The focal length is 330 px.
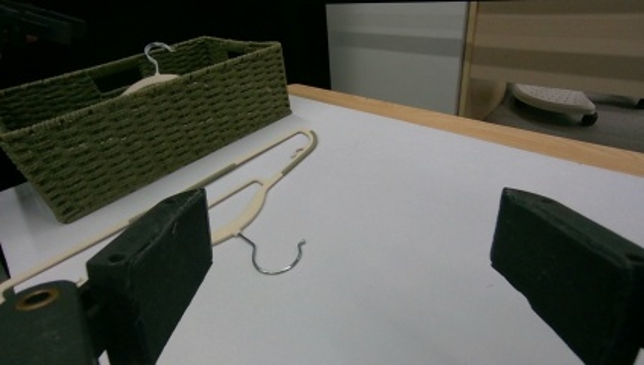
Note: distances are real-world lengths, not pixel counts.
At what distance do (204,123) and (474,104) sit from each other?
146.3 cm

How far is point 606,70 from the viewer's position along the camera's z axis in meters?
1.111

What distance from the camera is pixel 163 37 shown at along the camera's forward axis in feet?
3.520

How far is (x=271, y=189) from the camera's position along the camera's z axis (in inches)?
16.06

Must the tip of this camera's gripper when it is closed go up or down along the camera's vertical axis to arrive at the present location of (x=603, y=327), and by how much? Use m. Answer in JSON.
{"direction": "down", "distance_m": 0.022}

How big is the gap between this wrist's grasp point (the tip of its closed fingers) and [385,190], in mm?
272

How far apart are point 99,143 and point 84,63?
0.749 meters

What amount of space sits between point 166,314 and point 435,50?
159.9cm

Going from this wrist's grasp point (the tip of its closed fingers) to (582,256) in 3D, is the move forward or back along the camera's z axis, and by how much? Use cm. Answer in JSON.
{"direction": "back", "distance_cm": 4.4}

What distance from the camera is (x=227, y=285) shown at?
29.3cm

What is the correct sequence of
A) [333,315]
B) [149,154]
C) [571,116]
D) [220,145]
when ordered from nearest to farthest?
[333,315] → [149,154] → [220,145] → [571,116]

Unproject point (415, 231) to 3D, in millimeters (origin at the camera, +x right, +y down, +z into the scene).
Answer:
(91, 48, 318)

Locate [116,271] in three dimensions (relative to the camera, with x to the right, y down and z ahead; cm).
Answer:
(-3.8, 1.6, 6.0)

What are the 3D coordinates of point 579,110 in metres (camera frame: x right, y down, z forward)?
(1.218, -0.340, 1.546)

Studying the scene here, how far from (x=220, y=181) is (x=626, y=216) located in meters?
0.434

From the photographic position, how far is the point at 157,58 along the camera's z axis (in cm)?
63.7

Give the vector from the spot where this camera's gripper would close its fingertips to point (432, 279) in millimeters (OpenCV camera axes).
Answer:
(83, 73, 160)

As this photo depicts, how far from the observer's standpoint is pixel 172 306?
7.5 cm

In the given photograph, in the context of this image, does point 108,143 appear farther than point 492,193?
Yes

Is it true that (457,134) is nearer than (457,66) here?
Yes

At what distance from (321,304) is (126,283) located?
0.222 m

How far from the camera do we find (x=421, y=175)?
39.1 cm

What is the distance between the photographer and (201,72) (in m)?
0.454

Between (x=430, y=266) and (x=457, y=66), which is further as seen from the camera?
(x=457, y=66)

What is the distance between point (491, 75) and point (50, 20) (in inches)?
57.21

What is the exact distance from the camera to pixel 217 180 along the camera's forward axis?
0.440 meters

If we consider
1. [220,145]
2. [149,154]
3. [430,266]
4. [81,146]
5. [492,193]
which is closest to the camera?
[430,266]
